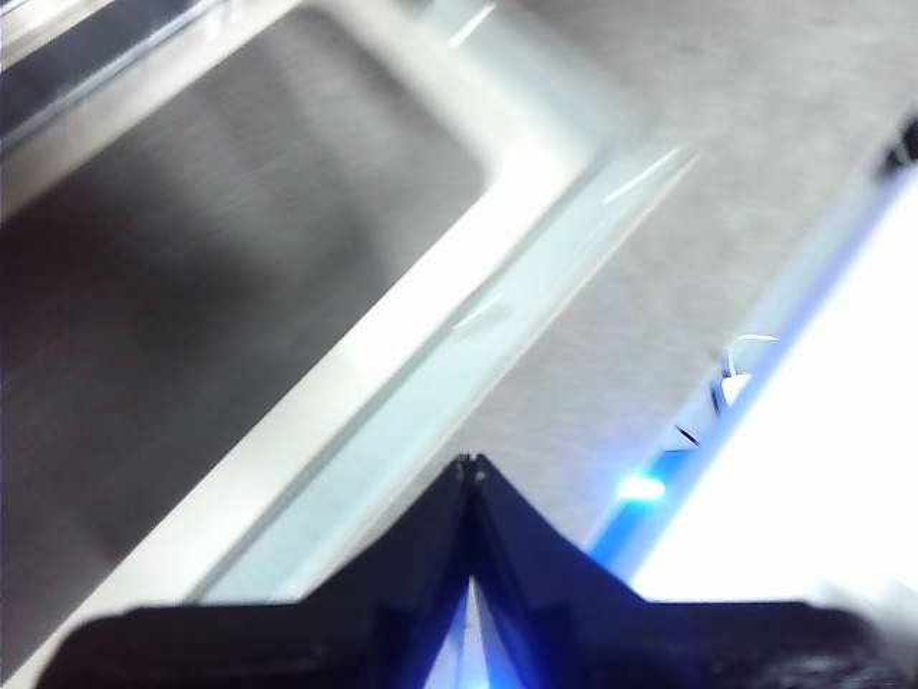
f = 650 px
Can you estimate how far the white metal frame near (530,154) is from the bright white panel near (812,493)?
It's about 23.7 cm.
